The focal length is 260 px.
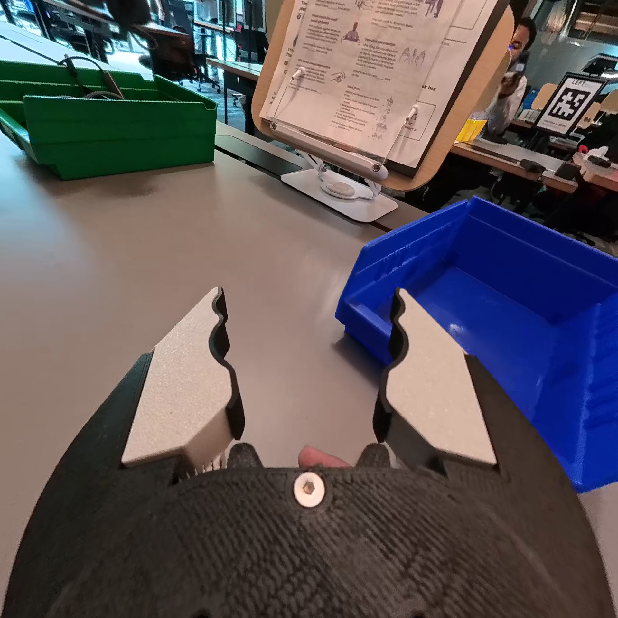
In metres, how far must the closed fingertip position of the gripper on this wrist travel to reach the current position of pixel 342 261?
0.237

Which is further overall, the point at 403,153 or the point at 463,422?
the point at 403,153

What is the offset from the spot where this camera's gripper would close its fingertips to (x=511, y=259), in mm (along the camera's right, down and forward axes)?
(289, -56, 217)

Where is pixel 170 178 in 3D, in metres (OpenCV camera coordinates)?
(-0.243, -0.229, 0.457)

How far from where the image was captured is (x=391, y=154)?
1.240 feet

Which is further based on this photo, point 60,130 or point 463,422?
point 60,130

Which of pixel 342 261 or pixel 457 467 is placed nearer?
pixel 457 467

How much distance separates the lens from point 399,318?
10.3 cm

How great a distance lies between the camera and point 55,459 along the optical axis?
163 millimetres

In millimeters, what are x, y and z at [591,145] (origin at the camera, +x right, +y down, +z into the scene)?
(2001, -1154, 1835)

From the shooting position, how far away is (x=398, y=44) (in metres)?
0.359

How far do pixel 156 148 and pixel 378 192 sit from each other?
0.422 metres

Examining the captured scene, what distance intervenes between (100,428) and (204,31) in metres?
6.144

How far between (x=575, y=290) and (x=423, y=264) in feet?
0.629

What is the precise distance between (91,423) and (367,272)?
0.218 metres

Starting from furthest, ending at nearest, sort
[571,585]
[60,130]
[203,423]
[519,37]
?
[519,37], [60,130], [203,423], [571,585]

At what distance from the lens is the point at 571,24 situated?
4.363 m

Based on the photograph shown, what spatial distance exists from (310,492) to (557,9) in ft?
25.614

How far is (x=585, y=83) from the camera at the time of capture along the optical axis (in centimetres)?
161.9

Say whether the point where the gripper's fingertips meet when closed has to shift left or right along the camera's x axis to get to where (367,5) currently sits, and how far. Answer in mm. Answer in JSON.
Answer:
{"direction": "right", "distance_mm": 82}

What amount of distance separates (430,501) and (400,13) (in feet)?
1.780

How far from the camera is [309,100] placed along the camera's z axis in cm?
41.2

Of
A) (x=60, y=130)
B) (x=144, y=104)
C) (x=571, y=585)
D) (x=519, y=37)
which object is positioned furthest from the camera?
(x=519, y=37)

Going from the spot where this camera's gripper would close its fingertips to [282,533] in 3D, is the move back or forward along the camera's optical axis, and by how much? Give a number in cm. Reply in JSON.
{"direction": "back", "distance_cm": 10.9}

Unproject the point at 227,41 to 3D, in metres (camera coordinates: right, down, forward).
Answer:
(-1.195, -3.913, 3.796)

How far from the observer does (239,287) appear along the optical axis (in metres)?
0.301

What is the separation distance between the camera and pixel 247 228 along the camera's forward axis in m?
0.392
